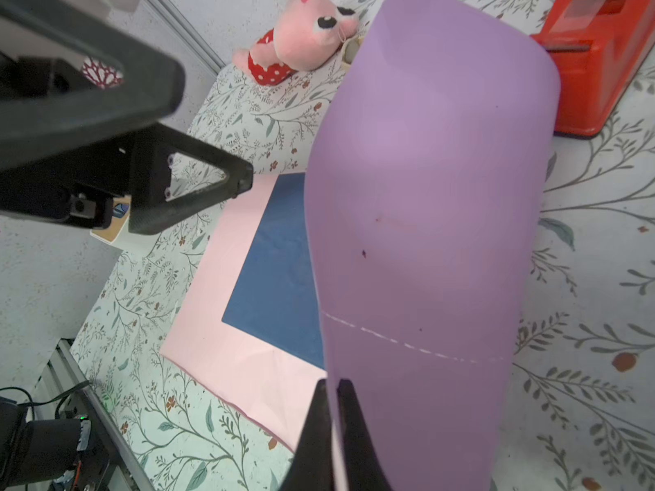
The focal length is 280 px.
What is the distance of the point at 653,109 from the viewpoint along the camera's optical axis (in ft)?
0.575

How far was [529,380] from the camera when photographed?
0.162 metres

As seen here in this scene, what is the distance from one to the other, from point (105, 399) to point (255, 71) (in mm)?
533

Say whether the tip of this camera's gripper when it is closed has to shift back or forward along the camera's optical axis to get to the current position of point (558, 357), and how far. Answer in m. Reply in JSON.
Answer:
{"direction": "forward", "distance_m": 0.063}

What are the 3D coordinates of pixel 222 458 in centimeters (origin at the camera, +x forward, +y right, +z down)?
(26.4, -9.8, 18.6)

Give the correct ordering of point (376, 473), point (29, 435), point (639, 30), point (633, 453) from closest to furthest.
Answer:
point (376, 473)
point (633, 453)
point (639, 30)
point (29, 435)

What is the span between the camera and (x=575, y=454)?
14.1 centimetres

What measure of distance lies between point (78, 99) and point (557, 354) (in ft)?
0.794

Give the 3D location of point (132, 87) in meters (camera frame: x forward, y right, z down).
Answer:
(0.081, -0.057, -0.043)

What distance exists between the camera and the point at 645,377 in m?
0.137

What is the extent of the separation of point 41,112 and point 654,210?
286 millimetres

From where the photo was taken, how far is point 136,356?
0.417m

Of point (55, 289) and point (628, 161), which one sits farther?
point (55, 289)

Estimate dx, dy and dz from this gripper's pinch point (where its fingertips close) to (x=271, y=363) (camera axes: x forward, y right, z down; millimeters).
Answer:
(178, -56, 60)

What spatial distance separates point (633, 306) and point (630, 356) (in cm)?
2.6

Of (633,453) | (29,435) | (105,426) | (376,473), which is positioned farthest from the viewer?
(105,426)

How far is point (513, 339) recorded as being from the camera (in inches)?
6.72

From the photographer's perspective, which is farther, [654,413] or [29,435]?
[29,435]

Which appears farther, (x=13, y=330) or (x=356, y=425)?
(x=13, y=330)

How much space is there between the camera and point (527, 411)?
0.158m

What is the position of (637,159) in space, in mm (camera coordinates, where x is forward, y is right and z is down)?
(170, 202, -53)

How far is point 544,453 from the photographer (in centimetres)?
14.8

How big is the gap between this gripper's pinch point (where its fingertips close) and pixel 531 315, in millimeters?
151

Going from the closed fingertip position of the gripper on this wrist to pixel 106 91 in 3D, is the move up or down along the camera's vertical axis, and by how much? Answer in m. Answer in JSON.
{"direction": "up", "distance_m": 0.090}

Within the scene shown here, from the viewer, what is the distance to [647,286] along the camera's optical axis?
0.486 feet

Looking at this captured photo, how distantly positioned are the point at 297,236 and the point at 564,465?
198 millimetres

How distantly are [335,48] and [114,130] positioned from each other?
0.411 metres
